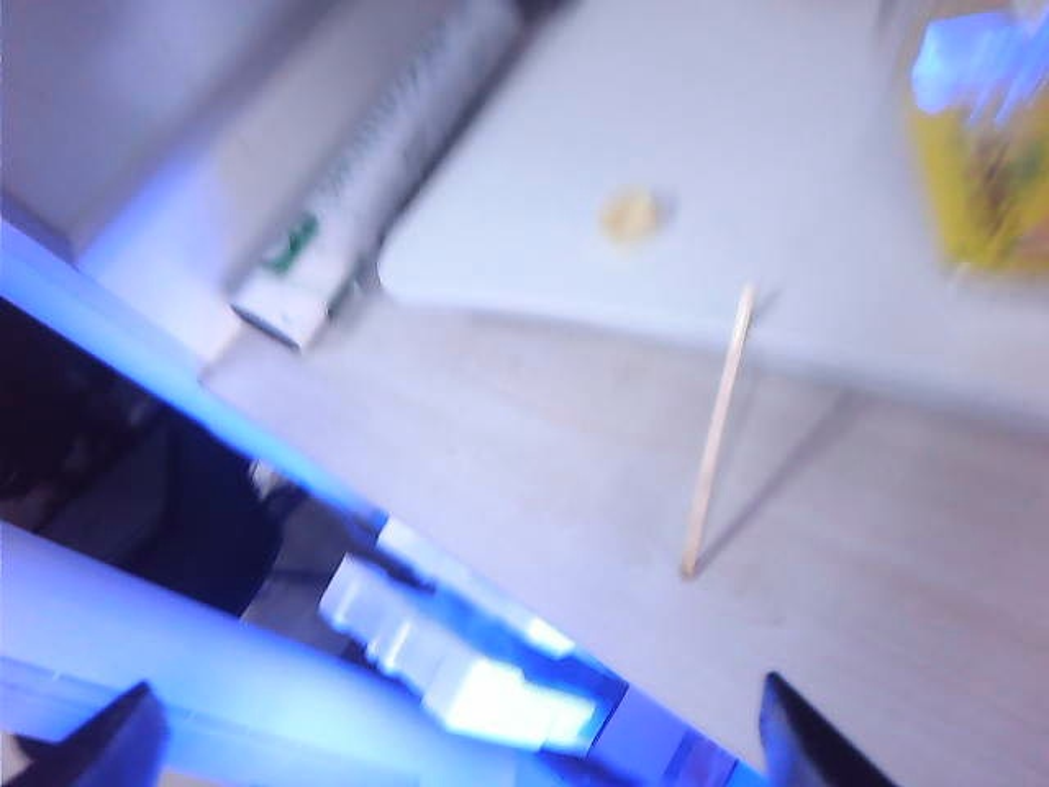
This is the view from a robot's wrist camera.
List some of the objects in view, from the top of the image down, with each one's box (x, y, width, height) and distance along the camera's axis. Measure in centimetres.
1. white cutting board: [379, 0, 670, 416]; 39.8 cm
2. small beige round piece: [602, 189, 60, 55]; 40.8 cm
3. thin wooden stick: [680, 284, 76, 293]; 36.6 cm

